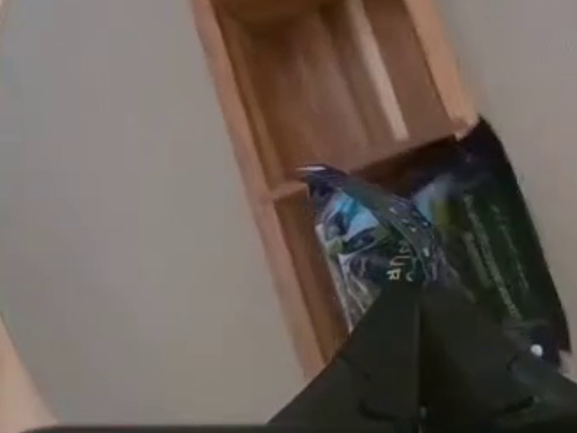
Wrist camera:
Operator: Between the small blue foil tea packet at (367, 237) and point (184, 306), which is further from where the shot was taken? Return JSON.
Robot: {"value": "point (184, 306)"}
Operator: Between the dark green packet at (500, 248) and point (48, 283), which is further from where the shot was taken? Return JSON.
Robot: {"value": "point (48, 283)"}
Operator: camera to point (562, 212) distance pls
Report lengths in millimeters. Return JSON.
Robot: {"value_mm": 203}
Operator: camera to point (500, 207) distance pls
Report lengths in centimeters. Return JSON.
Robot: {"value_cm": 16.2}
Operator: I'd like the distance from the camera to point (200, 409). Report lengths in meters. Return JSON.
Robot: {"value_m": 0.243}
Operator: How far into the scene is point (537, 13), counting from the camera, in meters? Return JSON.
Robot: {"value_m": 0.212}
